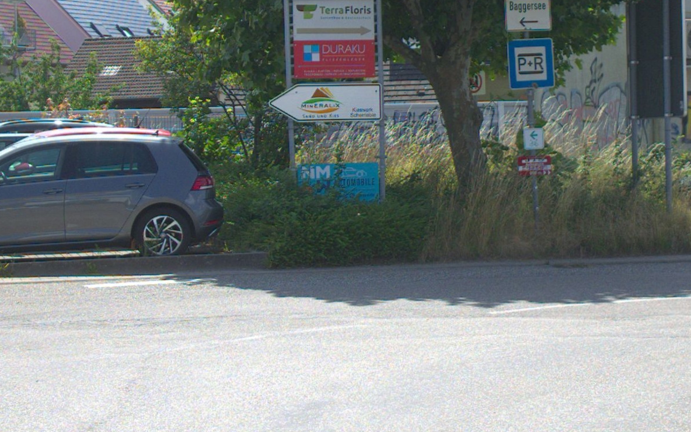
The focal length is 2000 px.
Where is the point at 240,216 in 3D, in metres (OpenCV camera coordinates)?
(-1.30, 0.00, 24.74)

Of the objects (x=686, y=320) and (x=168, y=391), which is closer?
(x=168, y=391)

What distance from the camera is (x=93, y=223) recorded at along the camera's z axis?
22.3 metres

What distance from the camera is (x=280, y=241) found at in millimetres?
22755

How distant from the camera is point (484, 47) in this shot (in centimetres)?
2581

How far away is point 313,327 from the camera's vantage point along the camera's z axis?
17117mm

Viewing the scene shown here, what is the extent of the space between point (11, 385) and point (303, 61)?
12.9 meters

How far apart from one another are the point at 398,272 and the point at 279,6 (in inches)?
162

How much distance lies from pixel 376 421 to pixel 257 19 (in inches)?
585

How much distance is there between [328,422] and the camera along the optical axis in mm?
11167

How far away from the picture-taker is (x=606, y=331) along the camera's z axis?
1661 cm

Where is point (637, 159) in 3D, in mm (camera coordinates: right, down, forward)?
(4260, -813, 29282)

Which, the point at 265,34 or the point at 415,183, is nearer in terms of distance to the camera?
the point at 265,34

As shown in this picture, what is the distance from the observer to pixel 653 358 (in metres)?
14.8

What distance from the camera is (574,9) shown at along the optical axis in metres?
27.5

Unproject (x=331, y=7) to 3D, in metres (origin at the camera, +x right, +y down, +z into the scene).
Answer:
(-0.17, -2.47, 23.83)

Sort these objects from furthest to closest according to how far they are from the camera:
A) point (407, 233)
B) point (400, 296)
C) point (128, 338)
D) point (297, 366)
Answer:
point (407, 233) > point (400, 296) > point (128, 338) > point (297, 366)

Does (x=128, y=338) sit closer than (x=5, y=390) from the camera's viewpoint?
No

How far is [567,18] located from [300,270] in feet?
15.2

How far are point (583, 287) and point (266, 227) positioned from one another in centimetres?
435

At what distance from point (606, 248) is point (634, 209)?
3.50 ft

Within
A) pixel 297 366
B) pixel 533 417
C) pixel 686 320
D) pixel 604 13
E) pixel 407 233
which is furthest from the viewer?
pixel 604 13

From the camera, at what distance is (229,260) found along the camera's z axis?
72.8 feet
